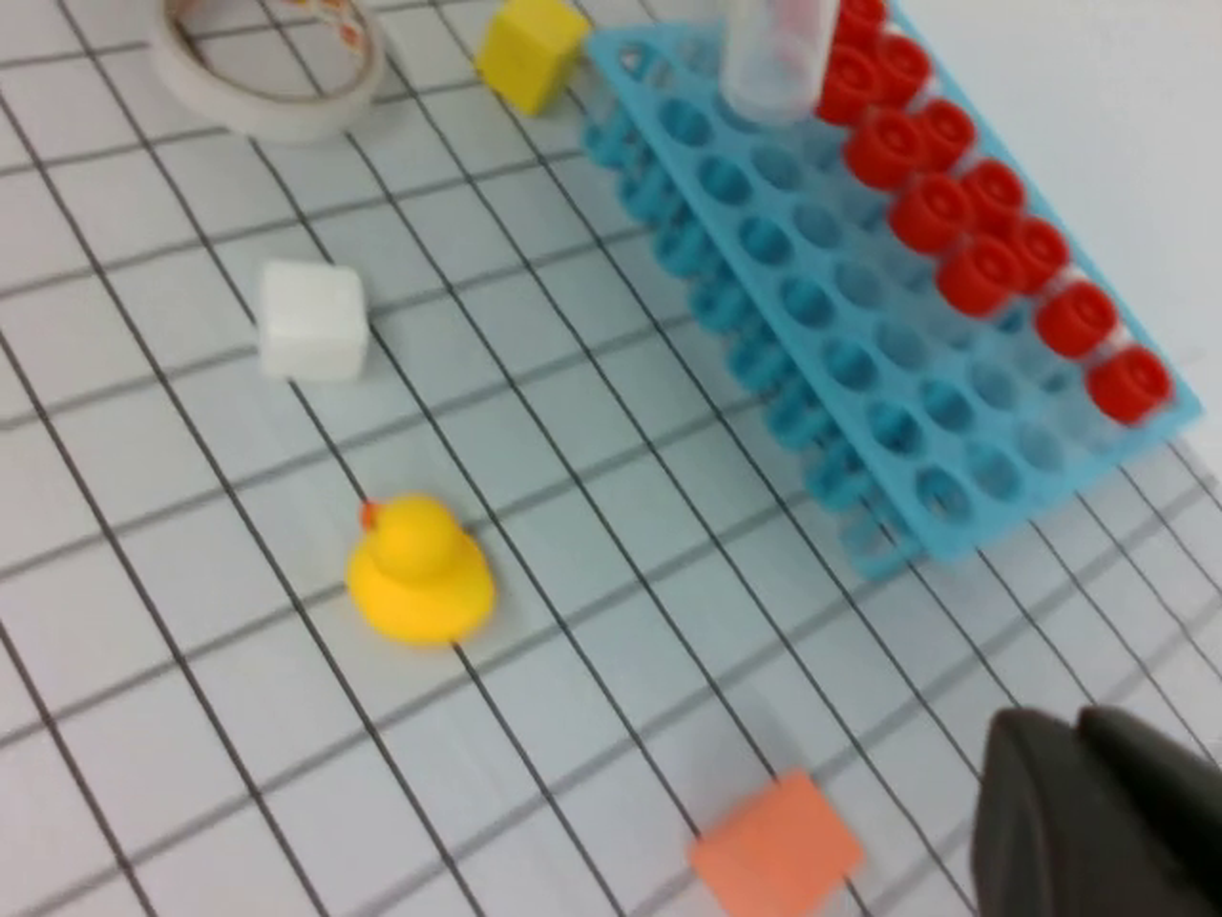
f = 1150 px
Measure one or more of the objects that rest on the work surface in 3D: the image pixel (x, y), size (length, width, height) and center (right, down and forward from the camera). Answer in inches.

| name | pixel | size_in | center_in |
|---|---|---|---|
| yellow rubber duck | [415, 575] | [2.0, 1.3, 1.7] | [-2.4, 1.6, 14.9] |
| white cube | [314, 321] | [1.4, 1.3, 1.1] | [-4.3, -1.9, 16.4] |

